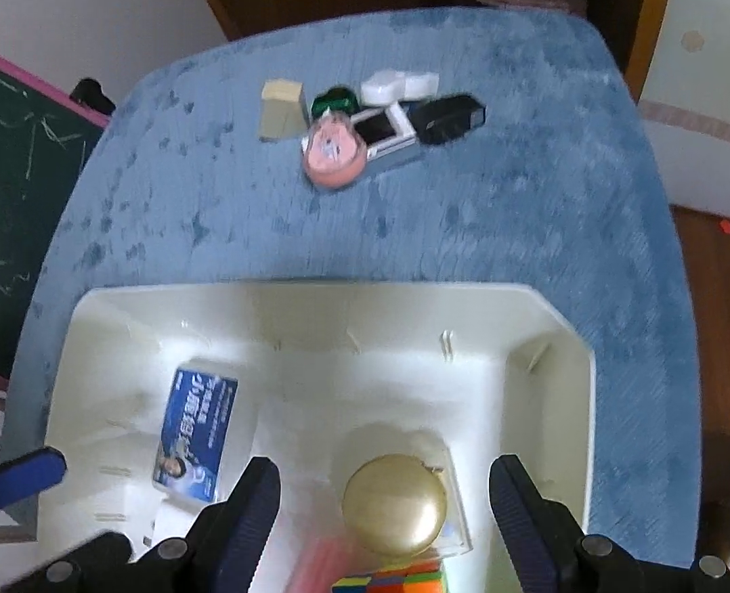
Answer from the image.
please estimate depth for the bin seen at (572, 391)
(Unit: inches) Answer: About 6.4 inches
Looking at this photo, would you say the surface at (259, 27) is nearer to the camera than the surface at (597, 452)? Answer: No
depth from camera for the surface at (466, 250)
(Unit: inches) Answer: About 10.7 inches
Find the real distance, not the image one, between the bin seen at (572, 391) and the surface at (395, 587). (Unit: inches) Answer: About 4.7 inches
